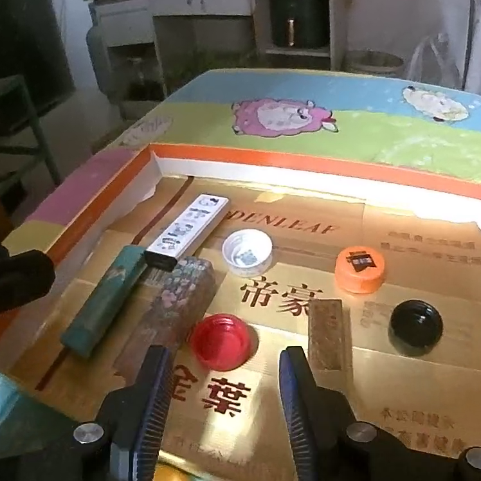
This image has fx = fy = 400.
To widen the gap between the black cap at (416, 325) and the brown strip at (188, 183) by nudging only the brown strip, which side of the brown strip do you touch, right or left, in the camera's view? right
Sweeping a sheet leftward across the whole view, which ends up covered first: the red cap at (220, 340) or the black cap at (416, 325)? the black cap
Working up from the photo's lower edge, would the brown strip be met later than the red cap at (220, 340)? yes
